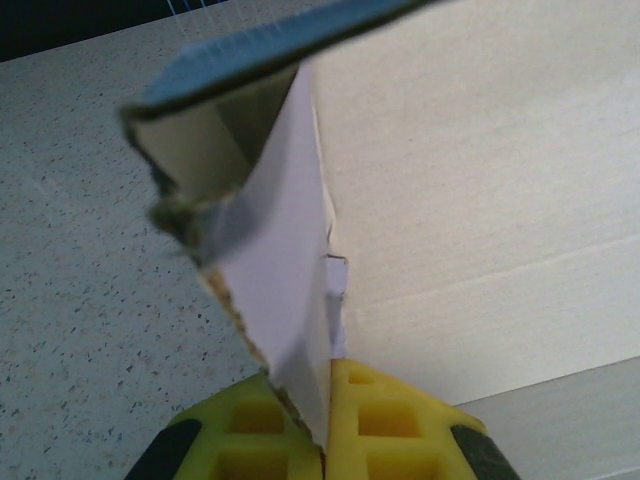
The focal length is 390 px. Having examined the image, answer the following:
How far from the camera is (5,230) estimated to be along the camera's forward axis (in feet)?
0.83

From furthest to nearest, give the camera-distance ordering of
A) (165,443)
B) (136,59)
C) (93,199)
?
1. (136,59)
2. (93,199)
3. (165,443)

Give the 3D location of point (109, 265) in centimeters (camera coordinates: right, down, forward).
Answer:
(-11.5, 1.4, 21.2)

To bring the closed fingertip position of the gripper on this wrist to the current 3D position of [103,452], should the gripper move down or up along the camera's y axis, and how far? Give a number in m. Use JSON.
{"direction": "down", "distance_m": 0.049}

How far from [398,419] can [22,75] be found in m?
0.53

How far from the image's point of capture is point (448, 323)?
86 millimetres

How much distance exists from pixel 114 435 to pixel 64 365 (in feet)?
0.16

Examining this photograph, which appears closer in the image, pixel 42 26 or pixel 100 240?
pixel 100 240

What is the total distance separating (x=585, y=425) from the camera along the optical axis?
12.3cm

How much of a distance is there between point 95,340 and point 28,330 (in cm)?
4.4

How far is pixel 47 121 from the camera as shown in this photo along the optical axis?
33.6cm

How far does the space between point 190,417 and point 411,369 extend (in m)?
0.05

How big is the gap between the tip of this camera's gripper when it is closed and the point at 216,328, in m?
0.09

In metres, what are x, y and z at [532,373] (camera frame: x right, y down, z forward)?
(0.053, 0.033, 0.096)

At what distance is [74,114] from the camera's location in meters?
0.33

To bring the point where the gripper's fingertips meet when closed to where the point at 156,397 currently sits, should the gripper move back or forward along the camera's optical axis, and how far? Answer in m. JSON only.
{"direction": "forward", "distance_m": 0.067}

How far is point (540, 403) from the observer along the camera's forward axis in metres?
0.10

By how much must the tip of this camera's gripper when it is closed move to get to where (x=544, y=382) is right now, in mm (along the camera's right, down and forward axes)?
(55, 2, 4)

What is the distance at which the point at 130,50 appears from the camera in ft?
1.29

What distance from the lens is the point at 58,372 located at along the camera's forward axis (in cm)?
17.7

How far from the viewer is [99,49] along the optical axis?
0.41 m

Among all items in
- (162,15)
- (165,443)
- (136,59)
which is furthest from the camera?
(162,15)

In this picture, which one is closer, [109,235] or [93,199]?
[109,235]

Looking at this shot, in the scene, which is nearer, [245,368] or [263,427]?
[263,427]

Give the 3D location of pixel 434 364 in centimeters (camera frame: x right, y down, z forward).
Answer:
(2.7, 2.9, 9.1)

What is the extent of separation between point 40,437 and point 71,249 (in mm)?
106

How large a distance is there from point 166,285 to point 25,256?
0.355 ft
